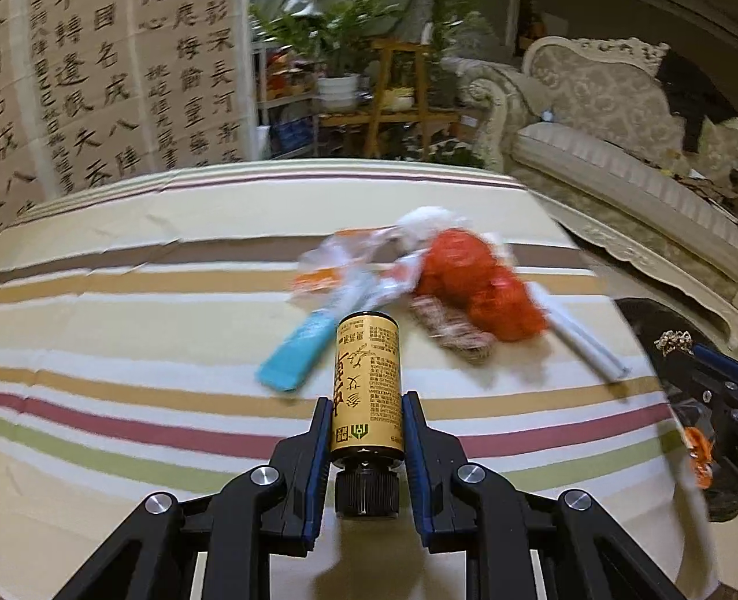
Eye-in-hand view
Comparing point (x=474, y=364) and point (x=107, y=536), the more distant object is point (x=474, y=364).
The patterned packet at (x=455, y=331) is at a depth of 7.1 in.
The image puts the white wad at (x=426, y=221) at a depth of 8.9 in.
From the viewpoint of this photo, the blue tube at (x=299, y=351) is 6.9 in away.
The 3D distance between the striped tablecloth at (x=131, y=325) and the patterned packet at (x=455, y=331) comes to 7.8 in.
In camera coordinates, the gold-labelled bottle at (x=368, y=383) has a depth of 4.3 in.
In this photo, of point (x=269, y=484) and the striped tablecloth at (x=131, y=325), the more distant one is the striped tablecloth at (x=131, y=325).
